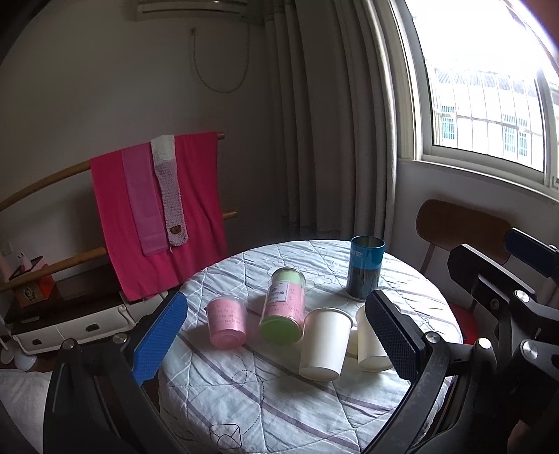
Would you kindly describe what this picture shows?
A gripper with blue-tipped fingers faces a cloth-covered table holding several cup-like containers, in a room with a grey curtain, a bright window and pink fabric hanging on a wooden rail.
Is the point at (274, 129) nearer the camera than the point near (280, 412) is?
no
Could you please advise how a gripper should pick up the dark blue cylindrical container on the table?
Close the fingers gently around its sides and lift it straight up, keeping it upright.
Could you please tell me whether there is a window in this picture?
Yes, on the right.
